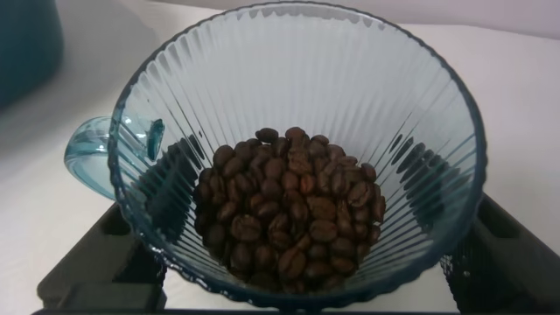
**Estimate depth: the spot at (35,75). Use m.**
0.207 metres

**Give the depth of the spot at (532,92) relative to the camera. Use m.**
0.212 metres

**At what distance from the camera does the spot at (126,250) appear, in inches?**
2.9 inches

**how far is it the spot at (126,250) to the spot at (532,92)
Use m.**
0.280 metres

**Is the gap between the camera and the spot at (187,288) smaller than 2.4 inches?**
no

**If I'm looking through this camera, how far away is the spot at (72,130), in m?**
0.195 metres

